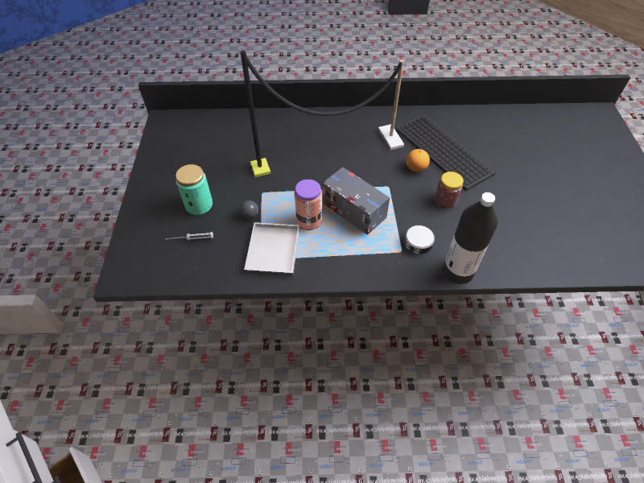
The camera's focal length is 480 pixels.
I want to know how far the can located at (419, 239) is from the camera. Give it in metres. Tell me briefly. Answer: Roughly 1.38m from the viewpoint.
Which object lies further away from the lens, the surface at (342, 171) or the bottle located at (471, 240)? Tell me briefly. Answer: The surface at (342, 171), I'd say.
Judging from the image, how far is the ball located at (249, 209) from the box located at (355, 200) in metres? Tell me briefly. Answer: Close to 0.32m.
